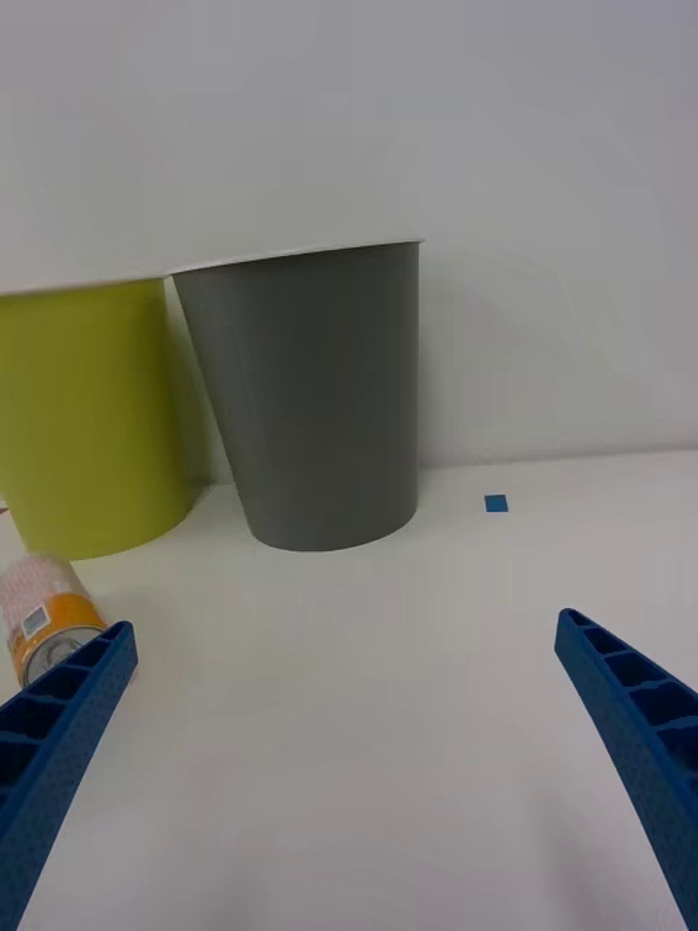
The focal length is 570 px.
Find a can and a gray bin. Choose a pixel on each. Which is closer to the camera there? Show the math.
Can: at (44, 613), depth ≈ 32.2 cm
Gray bin: at (313, 389), depth ≈ 41.0 cm
Comparison: 32.2 < 41.0
Answer: can
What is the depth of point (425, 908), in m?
0.20
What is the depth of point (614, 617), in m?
0.34
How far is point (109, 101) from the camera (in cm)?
51.9
